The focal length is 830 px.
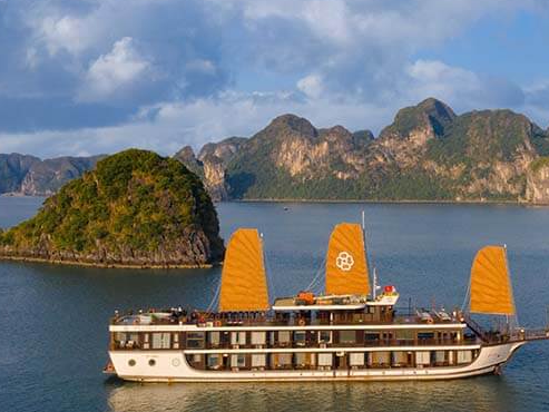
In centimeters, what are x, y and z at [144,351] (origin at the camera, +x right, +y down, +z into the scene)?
(-918, 1043, 6345)

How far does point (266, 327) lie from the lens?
6283 centimetres

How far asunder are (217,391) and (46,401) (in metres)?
11.2

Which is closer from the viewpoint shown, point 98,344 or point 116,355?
point 116,355

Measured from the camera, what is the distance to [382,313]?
6327cm

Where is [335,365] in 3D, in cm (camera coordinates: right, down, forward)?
(462, 1169, 6220)

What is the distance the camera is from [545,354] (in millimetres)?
67827

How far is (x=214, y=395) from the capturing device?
5992 cm

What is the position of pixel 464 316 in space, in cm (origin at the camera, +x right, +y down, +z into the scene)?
(1570, 919, 6809)

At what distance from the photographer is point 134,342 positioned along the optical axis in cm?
6413

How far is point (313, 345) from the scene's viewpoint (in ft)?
205

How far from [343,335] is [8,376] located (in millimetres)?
24789

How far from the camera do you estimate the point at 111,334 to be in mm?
63985

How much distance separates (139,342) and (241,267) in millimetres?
8940

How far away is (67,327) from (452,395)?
136 feet

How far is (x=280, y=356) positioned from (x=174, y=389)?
7.72 m

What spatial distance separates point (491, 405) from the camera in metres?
55.1

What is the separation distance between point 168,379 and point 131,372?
8.72 feet

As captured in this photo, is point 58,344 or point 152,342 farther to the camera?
point 58,344

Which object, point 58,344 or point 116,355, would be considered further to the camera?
point 58,344

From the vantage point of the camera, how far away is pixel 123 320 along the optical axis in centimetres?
6601
